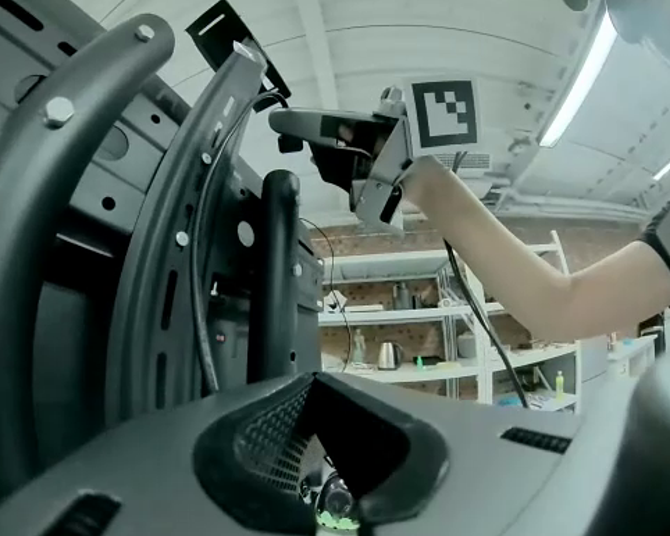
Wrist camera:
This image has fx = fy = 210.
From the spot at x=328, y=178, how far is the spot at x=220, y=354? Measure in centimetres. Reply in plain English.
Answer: approx 24 cm
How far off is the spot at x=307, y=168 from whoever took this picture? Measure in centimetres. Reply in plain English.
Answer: About 204 cm.
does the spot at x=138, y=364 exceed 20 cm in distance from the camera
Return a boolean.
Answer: False
